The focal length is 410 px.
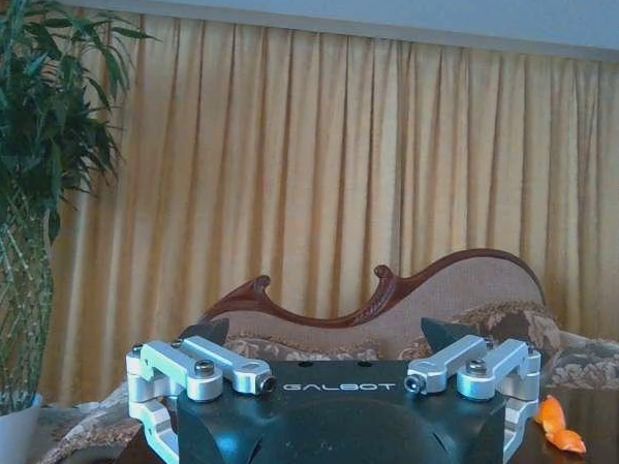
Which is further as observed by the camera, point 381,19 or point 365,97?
point 365,97

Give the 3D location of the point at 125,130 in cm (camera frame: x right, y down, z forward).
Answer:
(-105.9, -58.4, 232.0)

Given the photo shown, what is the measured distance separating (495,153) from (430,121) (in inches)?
18.40

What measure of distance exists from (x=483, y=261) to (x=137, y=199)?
1.88 meters

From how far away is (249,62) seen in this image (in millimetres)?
2414

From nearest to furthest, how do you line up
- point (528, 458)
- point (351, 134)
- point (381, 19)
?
point (528, 458) → point (381, 19) → point (351, 134)

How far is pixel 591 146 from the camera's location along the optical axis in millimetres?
2636

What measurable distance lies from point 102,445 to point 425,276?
4.857 ft

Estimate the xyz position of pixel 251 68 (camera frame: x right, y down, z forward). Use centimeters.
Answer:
(-34.6, -97.4, 241.4)

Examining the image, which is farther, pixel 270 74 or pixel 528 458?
pixel 270 74

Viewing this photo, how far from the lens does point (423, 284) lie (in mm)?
1923

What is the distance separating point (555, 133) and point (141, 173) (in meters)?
2.58

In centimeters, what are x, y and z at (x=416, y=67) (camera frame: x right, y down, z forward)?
(66.9, -102.6, 253.3)

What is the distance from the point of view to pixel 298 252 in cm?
239.1

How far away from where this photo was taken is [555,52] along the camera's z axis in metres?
2.55

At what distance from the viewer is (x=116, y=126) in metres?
2.31

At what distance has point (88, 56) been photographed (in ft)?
7.56

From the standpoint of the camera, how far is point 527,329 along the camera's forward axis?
5.376ft

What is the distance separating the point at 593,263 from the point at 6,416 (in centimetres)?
320.9

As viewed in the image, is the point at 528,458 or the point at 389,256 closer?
the point at 528,458

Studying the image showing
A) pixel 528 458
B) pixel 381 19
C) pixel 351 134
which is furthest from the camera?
pixel 351 134

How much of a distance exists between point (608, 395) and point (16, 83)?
2.02 metres

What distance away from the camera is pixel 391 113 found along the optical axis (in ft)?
8.03
